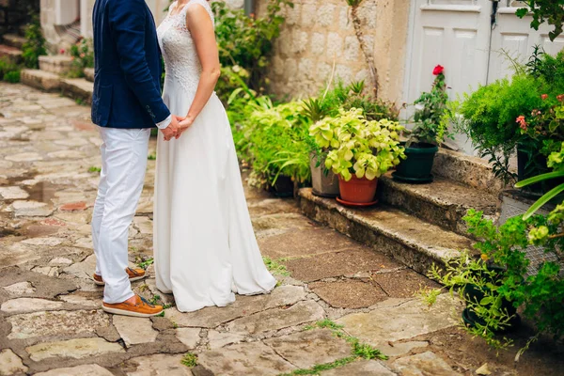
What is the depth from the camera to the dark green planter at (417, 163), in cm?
523.8
